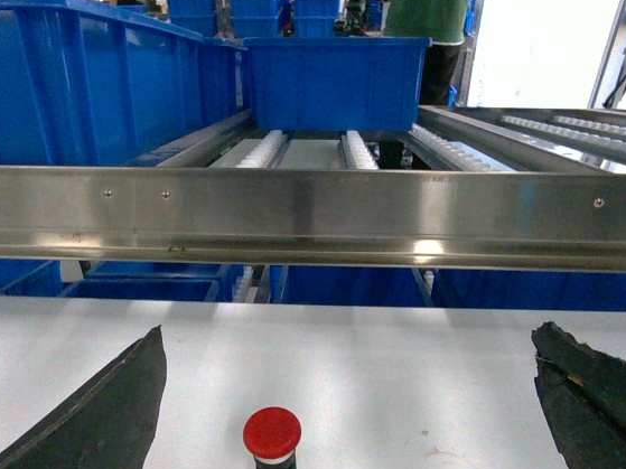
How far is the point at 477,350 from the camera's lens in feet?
1.527

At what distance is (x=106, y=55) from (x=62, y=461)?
19.78 inches

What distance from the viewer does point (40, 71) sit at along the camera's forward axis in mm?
412

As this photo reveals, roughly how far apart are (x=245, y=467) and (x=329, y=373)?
124 mm

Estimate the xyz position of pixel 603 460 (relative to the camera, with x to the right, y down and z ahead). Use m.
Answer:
(0.053, 0.041, 0.080)

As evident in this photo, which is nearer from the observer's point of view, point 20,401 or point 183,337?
point 20,401

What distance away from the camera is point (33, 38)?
1.316 feet

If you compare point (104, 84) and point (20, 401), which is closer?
point (20, 401)

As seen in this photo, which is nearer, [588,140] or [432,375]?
[432,375]

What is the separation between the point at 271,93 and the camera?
90.4 centimetres

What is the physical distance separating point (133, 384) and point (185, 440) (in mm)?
321

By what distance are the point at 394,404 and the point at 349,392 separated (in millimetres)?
42

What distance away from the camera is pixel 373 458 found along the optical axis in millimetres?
355

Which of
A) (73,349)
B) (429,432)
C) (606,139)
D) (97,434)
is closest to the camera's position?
(97,434)

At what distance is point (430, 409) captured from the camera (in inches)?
15.73

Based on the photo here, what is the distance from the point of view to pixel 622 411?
7.5cm

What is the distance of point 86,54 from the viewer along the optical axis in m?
0.442

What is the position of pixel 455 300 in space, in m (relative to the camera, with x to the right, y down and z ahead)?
(0.309, 0.145, 0.980)

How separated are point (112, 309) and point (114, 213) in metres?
0.143

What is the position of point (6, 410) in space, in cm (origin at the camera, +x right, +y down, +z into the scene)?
(-27.7, 15.9, 39.1)

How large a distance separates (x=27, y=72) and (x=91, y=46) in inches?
2.75

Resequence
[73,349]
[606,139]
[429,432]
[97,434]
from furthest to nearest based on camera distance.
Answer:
1. [606,139]
2. [73,349]
3. [429,432]
4. [97,434]

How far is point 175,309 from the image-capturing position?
521mm
